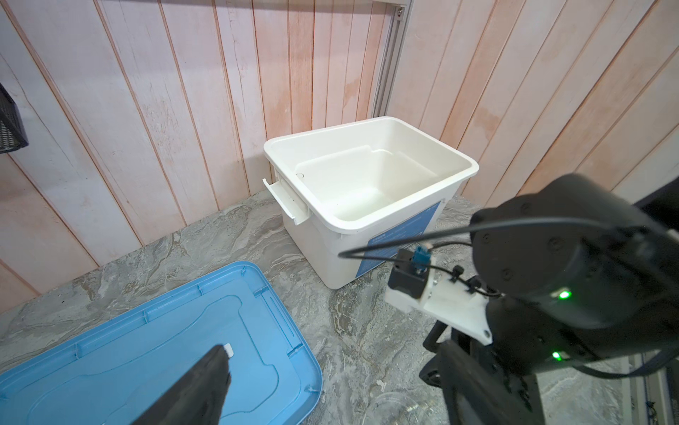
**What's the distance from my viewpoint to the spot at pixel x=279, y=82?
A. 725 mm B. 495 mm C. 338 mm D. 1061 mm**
B.

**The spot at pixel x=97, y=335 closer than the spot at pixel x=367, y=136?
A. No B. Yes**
B.

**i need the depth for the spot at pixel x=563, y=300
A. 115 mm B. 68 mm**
A.

